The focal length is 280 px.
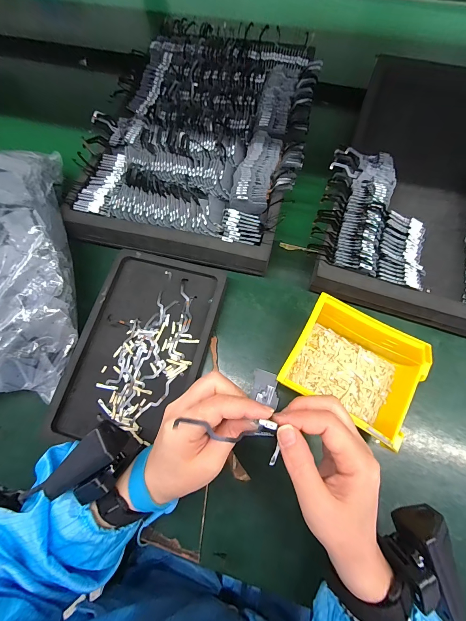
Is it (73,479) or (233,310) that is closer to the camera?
(73,479)

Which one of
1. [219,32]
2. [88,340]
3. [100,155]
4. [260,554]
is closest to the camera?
[260,554]

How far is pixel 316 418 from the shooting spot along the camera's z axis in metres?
0.205

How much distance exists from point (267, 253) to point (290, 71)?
0.346m

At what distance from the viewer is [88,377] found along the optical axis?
1.161 ft

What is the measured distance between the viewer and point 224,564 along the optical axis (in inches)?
11.39

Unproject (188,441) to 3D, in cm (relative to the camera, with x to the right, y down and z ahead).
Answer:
(-3.3, 9.7, 20.7)

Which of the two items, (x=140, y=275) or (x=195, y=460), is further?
(x=140, y=275)

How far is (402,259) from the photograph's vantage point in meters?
0.327

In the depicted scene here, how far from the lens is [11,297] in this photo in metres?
0.333

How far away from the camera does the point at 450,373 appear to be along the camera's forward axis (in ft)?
1.108

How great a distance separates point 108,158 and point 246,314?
325 millimetres

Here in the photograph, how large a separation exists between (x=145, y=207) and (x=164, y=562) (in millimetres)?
513

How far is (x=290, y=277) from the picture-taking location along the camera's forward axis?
1.270 feet

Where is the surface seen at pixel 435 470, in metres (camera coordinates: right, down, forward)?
(0.222, 0.175, 0.307)

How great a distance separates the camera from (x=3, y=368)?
0.328 metres

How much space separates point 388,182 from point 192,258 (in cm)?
28.2

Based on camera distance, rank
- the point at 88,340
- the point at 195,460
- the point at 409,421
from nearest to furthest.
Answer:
the point at 195,460, the point at 409,421, the point at 88,340

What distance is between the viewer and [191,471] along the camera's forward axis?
21.4cm

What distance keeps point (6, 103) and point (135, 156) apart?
29.36 inches

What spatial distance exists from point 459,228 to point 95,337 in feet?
1.668

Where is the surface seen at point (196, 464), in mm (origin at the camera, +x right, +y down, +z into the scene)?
(-28, 118, 214)

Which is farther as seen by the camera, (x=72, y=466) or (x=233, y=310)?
(x=233, y=310)
